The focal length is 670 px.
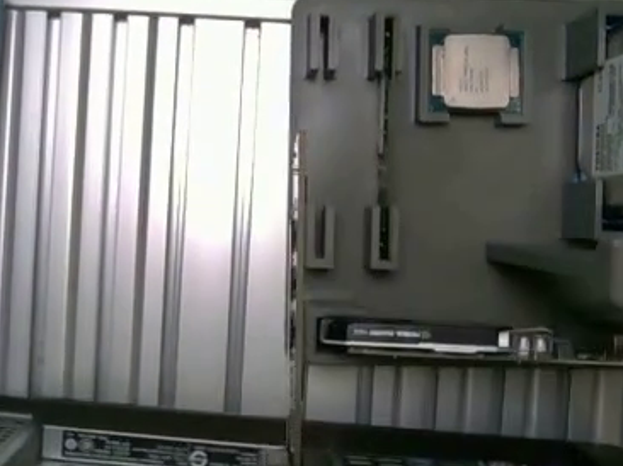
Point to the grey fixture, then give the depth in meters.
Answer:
[445, 211], 0.402 meters

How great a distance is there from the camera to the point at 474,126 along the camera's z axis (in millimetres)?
403

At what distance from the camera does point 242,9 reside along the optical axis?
396 mm

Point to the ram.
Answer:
[380,135]

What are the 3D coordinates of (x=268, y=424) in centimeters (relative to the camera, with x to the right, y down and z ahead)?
(-2.6, 11.1, 39.1)

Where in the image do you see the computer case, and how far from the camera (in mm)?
[123, 449], 377 mm

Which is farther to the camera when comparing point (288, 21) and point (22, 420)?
point (288, 21)

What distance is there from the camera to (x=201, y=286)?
0.398 metres

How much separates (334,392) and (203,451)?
85 mm

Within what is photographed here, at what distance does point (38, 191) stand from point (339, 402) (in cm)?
22.1

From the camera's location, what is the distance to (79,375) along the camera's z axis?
0.390m

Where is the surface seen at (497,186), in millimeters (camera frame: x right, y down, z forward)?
(108, -28, 405)

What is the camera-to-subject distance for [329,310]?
0.392m

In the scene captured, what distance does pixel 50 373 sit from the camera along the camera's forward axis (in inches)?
15.27

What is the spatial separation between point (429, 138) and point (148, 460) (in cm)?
24.7

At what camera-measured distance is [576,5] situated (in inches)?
16.09

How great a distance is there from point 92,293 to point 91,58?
141 mm

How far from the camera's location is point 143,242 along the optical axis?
394mm
